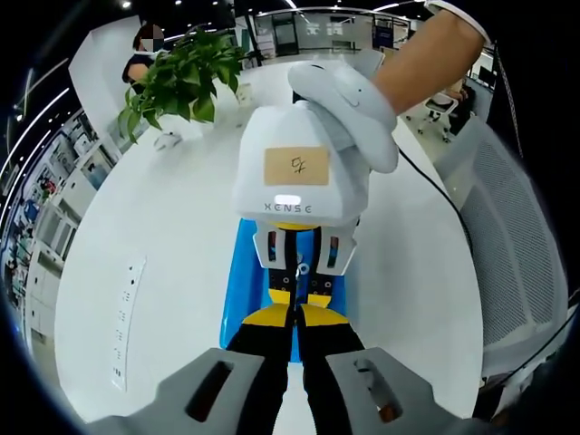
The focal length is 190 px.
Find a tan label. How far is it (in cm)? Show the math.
Location: (299, 165)
Edge pixels: (265, 166), (328, 166)
Span in the image = 328 − 265 = 63 px
Real span ≈ 2.5 cm
Distance = focal length × real span / span in the image = 190 × 2.5 / 63 = 7.5 cm
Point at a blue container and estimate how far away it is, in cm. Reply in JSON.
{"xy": [246, 296], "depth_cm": 21.7}
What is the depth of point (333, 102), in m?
0.07
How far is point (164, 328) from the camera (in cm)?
20.4
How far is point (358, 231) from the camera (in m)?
0.27
